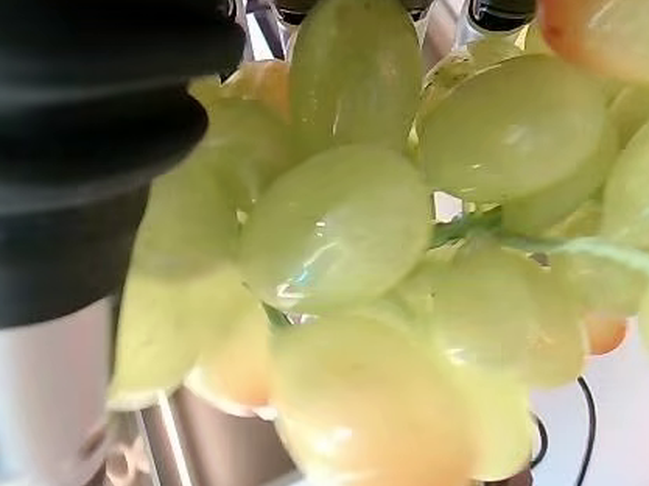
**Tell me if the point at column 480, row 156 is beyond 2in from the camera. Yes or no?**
Yes

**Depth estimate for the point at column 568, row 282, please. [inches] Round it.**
Approximately 4in

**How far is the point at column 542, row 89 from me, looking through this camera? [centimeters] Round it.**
Approximately 8cm

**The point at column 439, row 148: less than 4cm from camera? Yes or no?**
No

